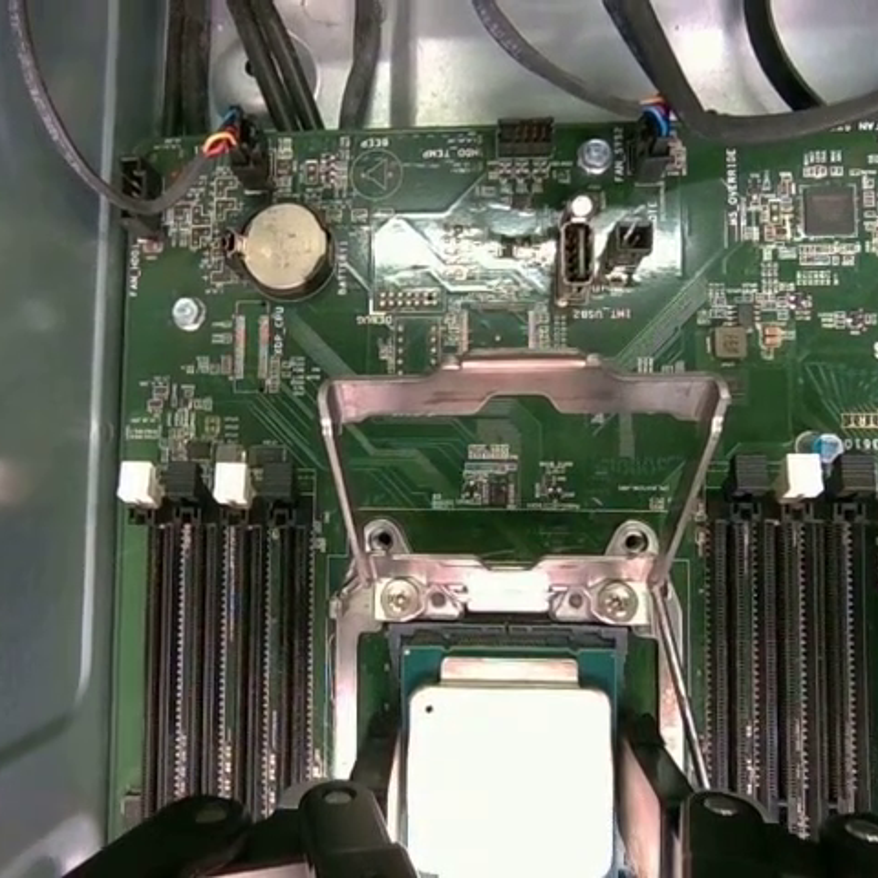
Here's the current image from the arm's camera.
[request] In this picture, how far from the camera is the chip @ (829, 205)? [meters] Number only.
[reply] 0.161
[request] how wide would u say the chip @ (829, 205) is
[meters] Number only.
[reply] 0.011
